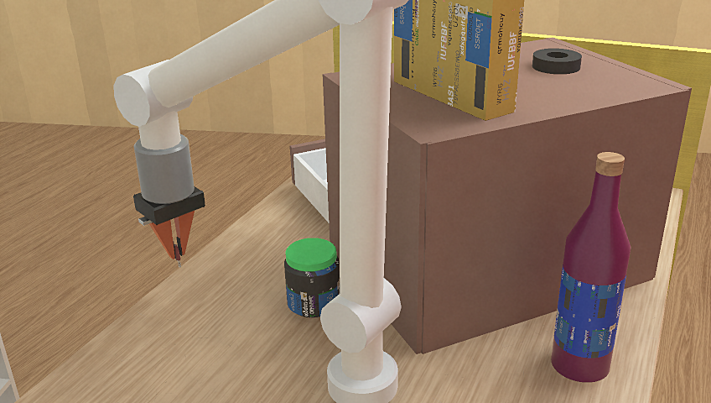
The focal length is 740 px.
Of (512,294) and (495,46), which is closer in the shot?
(495,46)

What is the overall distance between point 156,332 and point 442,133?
50.8cm

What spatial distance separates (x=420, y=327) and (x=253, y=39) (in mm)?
446

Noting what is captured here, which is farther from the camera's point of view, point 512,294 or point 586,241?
point 512,294

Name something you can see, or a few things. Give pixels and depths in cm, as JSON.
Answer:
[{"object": "jar", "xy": [311, 275], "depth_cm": 105.7}, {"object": "bottle", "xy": [593, 280], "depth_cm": 89.0}]

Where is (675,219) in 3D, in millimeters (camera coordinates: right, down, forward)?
(575, 32, 1335)

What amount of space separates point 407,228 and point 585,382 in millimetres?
304

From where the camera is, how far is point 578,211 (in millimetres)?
1030

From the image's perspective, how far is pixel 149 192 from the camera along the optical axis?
3.298 feet

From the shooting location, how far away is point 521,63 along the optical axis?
1.148 metres

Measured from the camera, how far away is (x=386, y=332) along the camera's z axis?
3.481 ft

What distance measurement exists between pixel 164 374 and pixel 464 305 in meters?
0.414

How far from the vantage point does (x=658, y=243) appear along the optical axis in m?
1.134

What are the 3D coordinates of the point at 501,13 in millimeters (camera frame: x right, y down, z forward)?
(174, -224, 882)

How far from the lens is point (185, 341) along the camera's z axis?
1.054m

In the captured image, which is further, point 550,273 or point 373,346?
point 550,273

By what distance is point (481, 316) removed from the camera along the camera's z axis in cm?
103.5

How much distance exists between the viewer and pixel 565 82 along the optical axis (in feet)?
3.483
